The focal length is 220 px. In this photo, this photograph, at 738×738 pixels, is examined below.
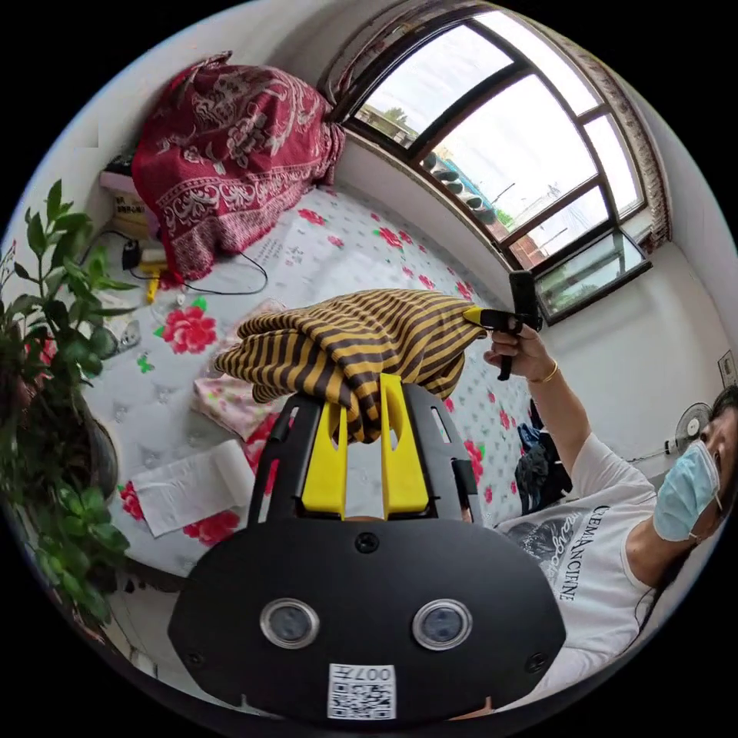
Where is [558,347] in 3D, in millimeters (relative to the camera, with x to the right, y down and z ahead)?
(1895, -273, 1712)

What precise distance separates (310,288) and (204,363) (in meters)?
0.422

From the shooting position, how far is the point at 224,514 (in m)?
0.325

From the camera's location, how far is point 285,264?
66.2 cm

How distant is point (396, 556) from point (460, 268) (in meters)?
1.986

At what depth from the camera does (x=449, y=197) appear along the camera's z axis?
1.263 meters

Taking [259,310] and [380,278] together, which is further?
[380,278]

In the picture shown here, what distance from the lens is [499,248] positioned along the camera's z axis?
1542 mm

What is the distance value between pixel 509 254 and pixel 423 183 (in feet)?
3.676

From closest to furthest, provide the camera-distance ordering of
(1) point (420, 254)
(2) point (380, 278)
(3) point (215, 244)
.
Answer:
(3) point (215, 244), (2) point (380, 278), (1) point (420, 254)

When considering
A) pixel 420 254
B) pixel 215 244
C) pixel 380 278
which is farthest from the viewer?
pixel 420 254

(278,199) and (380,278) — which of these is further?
(380,278)

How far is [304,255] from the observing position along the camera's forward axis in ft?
2.383

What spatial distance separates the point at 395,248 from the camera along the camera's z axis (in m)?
1.150

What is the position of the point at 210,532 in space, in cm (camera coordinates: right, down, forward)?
(-34.0, 33.0, 29.3)

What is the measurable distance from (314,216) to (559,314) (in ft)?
7.204

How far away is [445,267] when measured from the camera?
59.05 inches

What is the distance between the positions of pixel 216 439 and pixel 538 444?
5.493 ft

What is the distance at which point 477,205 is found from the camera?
138.3 centimetres

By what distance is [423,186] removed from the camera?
111.6 cm

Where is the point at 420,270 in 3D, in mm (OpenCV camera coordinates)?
(291, -631, 1221)

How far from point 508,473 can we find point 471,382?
1.865 ft
